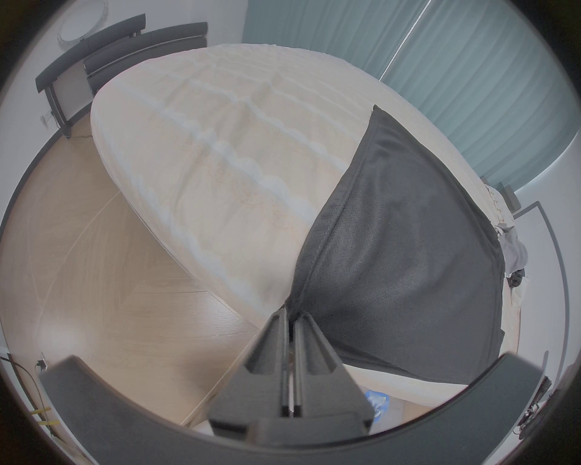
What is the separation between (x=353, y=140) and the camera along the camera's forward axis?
0.184 m

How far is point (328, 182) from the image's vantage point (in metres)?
0.139

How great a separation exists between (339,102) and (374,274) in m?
0.301

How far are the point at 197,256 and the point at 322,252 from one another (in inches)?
3.59

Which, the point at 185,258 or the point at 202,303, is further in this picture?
the point at 202,303

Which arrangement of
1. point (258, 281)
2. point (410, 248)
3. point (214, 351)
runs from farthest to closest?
point (214, 351) → point (410, 248) → point (258, 281)

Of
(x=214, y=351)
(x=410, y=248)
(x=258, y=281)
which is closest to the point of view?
(x=258, y=281)

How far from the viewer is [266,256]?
10.3 centimetres

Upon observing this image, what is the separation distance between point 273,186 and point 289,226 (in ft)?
0.118

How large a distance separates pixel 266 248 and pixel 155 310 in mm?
537

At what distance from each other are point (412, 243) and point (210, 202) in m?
0.189

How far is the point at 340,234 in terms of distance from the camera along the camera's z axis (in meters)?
0.116

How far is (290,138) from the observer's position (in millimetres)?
150

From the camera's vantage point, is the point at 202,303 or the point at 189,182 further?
the point at 202,303

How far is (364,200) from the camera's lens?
0.443ft

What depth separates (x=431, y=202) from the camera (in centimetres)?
17.0

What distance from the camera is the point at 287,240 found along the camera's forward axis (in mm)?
109

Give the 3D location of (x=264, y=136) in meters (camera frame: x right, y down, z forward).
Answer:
(-0.026, -0.096, 0.142)

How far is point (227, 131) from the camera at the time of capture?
0.130 m

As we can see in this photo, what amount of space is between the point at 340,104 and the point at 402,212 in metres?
0.229

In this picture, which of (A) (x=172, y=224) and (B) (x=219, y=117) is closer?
(A) (x=172, y=224)

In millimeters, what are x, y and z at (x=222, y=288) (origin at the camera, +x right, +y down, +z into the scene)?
(-50, 42, 108)

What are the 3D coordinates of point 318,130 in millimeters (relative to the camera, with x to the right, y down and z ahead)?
(35, -126, 171)
